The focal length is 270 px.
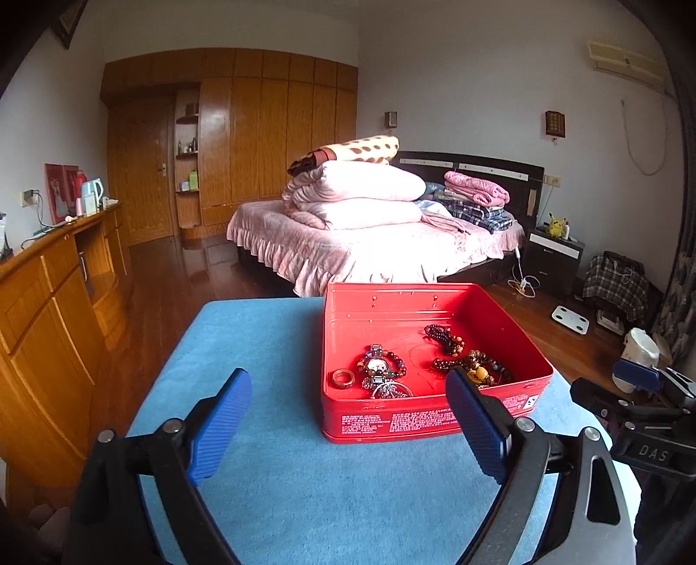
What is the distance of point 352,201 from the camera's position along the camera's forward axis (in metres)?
1.176

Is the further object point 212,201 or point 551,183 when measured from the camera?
point 212,201

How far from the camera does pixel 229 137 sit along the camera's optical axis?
2605 mm

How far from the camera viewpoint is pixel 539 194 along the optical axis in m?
1.818

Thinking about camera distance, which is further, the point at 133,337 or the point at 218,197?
the point at 218,197

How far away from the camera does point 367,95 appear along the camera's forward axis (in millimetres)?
3117

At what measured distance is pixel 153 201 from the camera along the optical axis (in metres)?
2.744

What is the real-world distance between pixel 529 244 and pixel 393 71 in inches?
112.79

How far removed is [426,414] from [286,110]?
3763mm

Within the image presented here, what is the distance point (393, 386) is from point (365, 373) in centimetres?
3.6

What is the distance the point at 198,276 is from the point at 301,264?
1233 millimetres

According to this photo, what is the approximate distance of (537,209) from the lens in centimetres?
187.9

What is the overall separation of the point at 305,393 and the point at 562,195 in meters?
2.594

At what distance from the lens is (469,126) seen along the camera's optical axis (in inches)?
86.18

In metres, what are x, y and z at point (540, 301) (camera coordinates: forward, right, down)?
(1.631, 1.439, 0.040)

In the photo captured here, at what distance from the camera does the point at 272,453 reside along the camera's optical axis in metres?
0.216

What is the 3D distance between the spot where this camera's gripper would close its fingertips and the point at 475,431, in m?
0.071

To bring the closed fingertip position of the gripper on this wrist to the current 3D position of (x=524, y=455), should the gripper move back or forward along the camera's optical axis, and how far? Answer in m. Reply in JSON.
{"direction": "back", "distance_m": 0.078}

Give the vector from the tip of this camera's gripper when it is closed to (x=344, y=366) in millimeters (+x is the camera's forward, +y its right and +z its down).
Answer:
(205, -5, 55)

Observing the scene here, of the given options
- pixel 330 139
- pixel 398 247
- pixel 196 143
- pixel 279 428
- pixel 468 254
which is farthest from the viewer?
pixel 330 139

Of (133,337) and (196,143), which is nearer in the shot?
(133,337)

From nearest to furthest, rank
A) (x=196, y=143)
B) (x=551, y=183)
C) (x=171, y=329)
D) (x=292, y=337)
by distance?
1. (x=292, y=337)
2. (x=171, y=329)
3. (x=551, y=183)
4. (x=196, y=143)

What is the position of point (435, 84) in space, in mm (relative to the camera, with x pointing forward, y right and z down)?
(2272, 1024, -2477)

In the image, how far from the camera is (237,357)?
33.9 centimetres

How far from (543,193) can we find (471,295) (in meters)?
2.311

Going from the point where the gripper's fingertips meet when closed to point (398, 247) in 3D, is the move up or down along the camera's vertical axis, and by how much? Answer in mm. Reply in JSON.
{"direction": "up", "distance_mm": 245}

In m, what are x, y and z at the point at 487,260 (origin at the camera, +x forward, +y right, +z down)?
(1.611, 0.937, -0.242)
